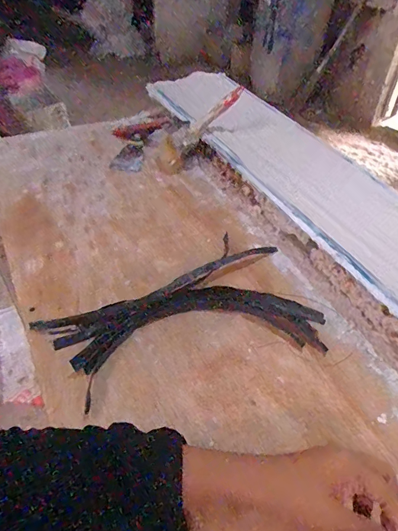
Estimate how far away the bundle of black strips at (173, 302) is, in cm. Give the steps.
Opposite edges: (74, 371), (315, 309)
True span ~ 31.8 cm
Span in the image = sqrt((315 - 74)**2 + (371 - 309)**2) = 249 px
Focal length ~ 390 px
Depth = focal length * true span / span in the image = 390 * 31.8 / 249 = 49.8 cm
